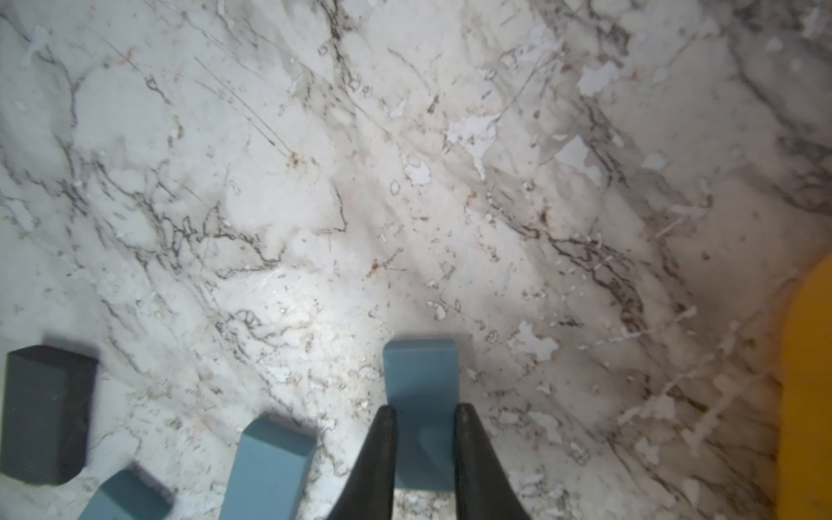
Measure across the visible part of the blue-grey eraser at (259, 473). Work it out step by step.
Physical size ≈ 2.6 cm
Edges: (232, 466), (304, 486)
Size in the image = sqrt((304 - 232)^2 + (486 - 466)^2) = 75 px
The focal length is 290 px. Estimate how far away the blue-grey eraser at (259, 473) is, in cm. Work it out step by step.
Distance = focal length * physical size / size in the image = 290 * 2.6 / 75 = 10.1 cm
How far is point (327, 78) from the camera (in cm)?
9.9
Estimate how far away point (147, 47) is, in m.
0.103
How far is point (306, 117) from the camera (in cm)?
10.1
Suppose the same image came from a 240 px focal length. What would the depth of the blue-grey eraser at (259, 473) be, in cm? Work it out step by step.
Distance = focal length * physical size / size in the image = 240 * 2.6 / 75 = 8.3 cm
